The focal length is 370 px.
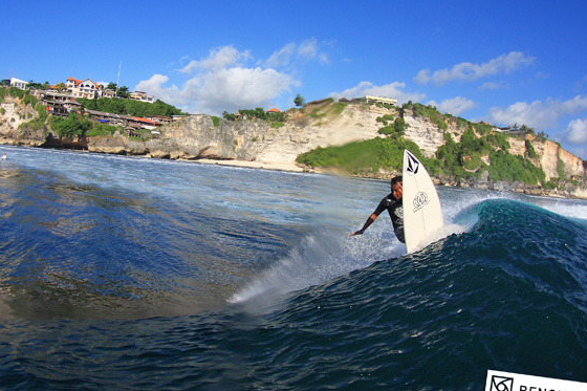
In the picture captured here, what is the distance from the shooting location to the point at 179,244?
10.0 meters

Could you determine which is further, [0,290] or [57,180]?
[57,180]

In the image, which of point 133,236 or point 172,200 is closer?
point 133,236

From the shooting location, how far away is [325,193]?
32.5 metres

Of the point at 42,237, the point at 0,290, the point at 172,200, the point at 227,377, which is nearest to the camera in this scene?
the point at 227,377

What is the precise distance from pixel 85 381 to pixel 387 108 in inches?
1062

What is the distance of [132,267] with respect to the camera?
7.61 meters

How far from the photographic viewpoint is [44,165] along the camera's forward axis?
104ft

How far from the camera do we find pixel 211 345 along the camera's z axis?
15.6 feet

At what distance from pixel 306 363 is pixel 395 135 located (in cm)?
1436

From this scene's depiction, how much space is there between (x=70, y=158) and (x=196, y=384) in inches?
2064

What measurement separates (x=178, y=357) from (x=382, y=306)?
9.59 ft

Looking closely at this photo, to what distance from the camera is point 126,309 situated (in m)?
5.58

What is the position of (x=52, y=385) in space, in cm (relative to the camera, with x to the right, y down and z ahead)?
(-229, 179, 342)

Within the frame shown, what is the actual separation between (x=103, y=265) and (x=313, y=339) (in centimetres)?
500

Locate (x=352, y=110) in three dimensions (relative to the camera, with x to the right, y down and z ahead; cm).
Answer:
(162, -241, 1040)

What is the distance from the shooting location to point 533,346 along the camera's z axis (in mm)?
4219

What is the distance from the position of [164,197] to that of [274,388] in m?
16.8

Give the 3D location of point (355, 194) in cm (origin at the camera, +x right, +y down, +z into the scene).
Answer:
(532, -20, 3332)

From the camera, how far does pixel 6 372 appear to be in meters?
3.48

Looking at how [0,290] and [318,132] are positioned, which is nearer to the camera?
[0,290]

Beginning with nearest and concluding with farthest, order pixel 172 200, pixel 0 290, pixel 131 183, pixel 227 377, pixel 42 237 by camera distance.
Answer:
pixel 227 377 < pixel 0 290 < pixel 42 237 < pixel 172 200 < pixel 131 183

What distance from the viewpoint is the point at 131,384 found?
3652mm
